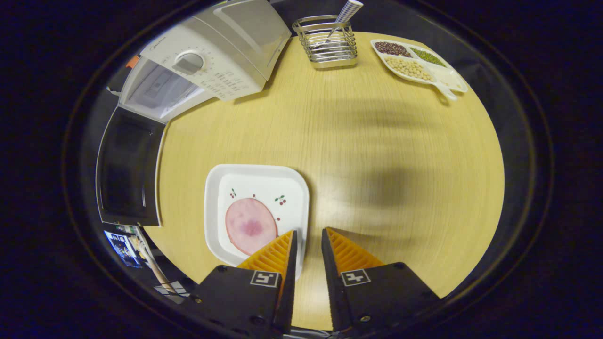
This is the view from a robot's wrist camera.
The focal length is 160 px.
- Compare the depth of the surface at [297, 64] and the pink ham slice located at [250, 226]. Which is farther?
- the surface at [297, 64]
- Compare the depth of the wooden table located at [386, 141] and the white square plate located at [257, 188]. Which is farther?
- the white square plate
- What's the as-the-crow-flies distance from the wooden table located at [386, 141] to the white square plate located at [257, 188]?
- 162 millimetres
- depth from camera for the surface at [323, 166]
- 159 millimetres
- Where along the depth axis is the surface at [392, 89], counting from the camera?
- 146 millimetres
- Depth of the surface at [350, 190] from the viewer?
- 147 millimetres
- Camera-to-surface at [247, 76] range?
- 147 millimetres
